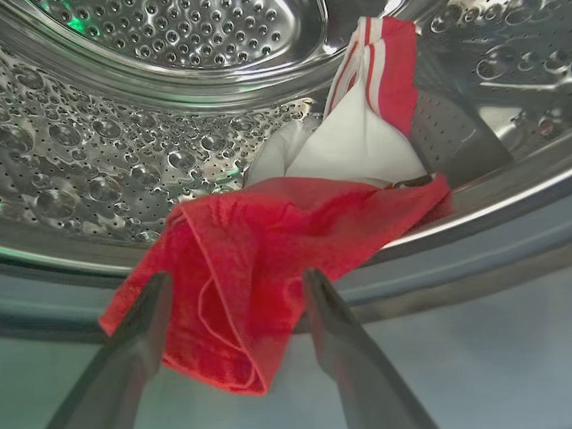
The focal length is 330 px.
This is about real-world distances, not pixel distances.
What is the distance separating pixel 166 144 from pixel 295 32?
6.87 inches

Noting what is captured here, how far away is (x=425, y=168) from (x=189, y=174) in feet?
0.645

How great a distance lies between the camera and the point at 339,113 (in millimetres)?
252

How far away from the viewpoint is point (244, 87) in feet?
1.224

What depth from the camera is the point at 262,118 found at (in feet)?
1.168

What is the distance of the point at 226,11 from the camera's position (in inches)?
13.10

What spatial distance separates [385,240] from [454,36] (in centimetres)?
24.4

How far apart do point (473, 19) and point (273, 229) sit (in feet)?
0.894

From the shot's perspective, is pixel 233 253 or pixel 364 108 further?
pixel 364 108

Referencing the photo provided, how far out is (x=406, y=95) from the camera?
273 mm

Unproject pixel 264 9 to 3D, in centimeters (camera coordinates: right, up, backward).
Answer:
(-2.2, 20.0, -33.7)

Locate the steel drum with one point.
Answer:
(2, 153)

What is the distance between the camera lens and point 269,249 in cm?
13.9

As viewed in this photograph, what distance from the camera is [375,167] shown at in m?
0.260

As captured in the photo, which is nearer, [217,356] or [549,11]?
[217,356]

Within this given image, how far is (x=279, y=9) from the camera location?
13.35 inches

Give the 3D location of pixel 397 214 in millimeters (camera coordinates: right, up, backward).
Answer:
(49, 0, -160)
